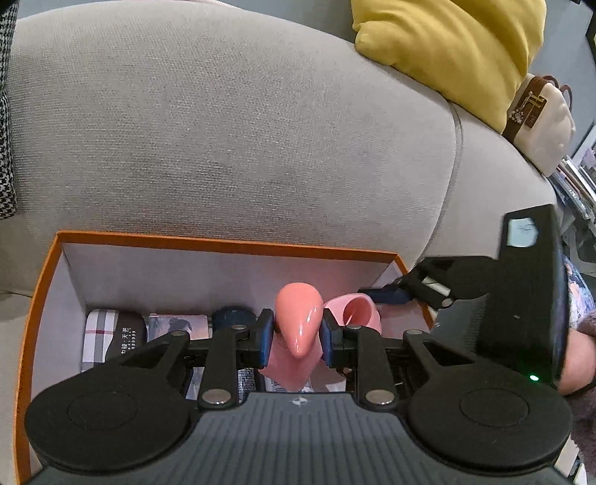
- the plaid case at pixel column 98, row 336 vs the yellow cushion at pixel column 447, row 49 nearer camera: plaid case
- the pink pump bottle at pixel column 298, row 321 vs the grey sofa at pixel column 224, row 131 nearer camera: pink pump bottle
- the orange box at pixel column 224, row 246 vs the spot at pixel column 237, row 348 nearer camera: spot at pixel column 237, row 348
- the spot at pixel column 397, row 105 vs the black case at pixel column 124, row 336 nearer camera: black case at pixel column 124, row 336
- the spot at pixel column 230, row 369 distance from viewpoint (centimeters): 7.3
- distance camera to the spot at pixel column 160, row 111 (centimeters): 19.0
